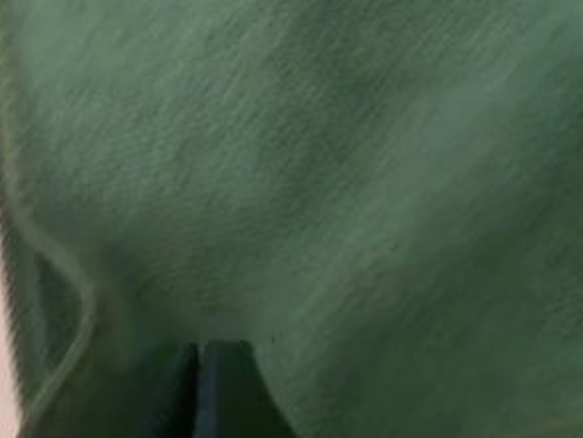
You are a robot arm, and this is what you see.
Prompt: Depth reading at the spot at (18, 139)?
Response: About 7.5 inches from the camera.

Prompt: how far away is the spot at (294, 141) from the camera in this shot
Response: It's roughly 7.0 inches from the lens.

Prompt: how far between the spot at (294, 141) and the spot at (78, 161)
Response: Around 2.1 inches.

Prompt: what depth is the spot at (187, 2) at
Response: The camera is 7.3 inches from the spot at (187, 2).

